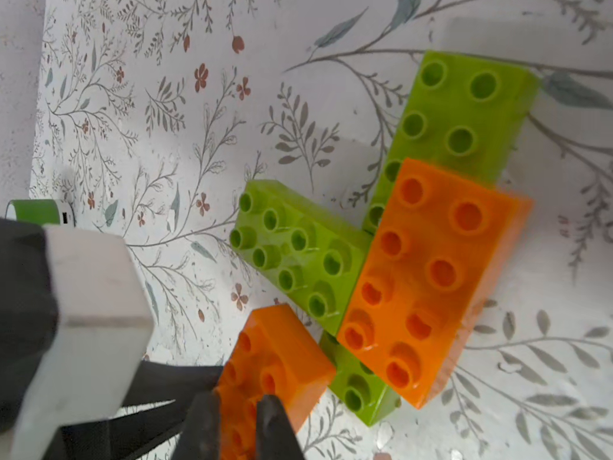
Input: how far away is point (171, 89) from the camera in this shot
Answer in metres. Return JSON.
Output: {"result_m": 0.275}
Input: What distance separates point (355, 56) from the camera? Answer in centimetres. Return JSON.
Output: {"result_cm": 18.0}
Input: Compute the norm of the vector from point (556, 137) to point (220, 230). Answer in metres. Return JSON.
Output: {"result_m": 0.172}
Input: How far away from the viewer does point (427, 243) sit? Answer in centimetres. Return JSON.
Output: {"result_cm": 12.3}
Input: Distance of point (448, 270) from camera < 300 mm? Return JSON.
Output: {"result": true}
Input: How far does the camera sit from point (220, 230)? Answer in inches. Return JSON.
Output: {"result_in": 9.6}
